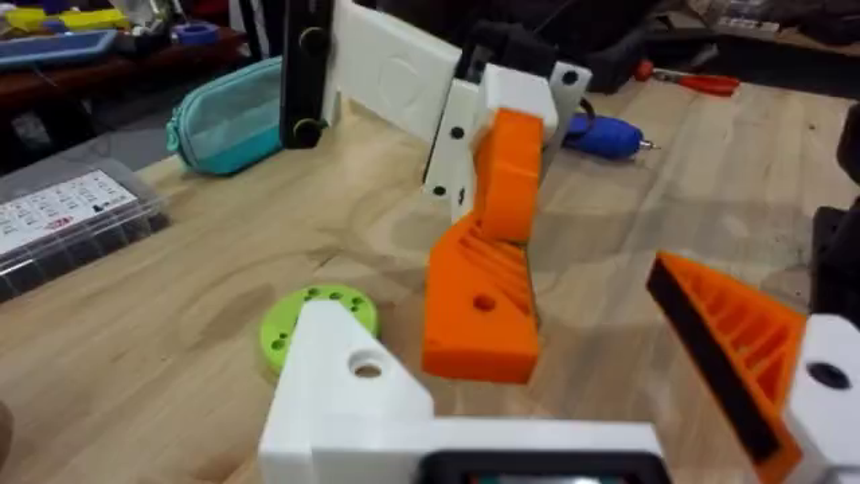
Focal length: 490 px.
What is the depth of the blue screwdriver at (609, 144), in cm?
57.4
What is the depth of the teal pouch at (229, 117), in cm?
56.0
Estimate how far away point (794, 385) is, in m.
0.109
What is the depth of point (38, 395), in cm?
34.6
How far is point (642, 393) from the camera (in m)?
0.343
